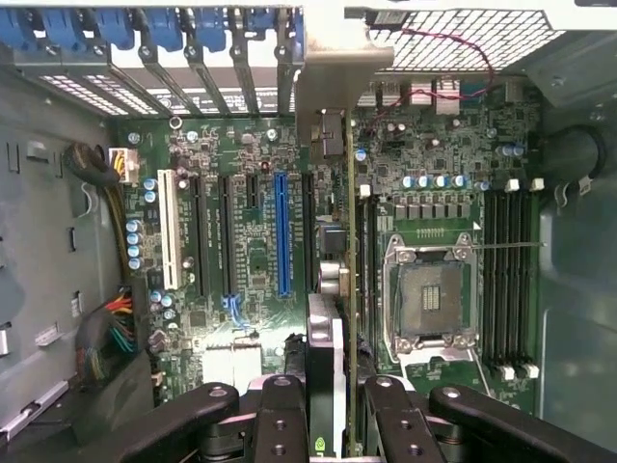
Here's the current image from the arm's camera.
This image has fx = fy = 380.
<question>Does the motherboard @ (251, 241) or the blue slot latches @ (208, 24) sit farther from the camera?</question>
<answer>the motherboard</answer>
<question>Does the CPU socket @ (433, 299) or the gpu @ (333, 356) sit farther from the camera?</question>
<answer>the CPU socket</answer>
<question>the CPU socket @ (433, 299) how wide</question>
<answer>7.6 centimeters</answer>
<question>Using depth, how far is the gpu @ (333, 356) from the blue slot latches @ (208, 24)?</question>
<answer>14.0 centimeters</answer>
